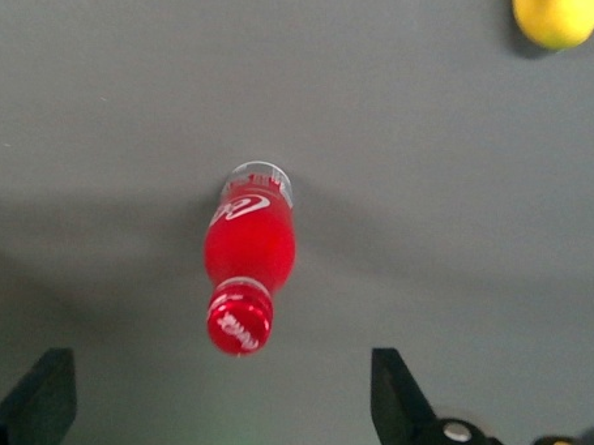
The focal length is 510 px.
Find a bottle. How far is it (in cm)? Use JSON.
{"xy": [250, 238], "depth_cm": 25.3}
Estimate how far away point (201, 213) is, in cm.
39.5
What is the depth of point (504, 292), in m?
0.404
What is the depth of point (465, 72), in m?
0.357
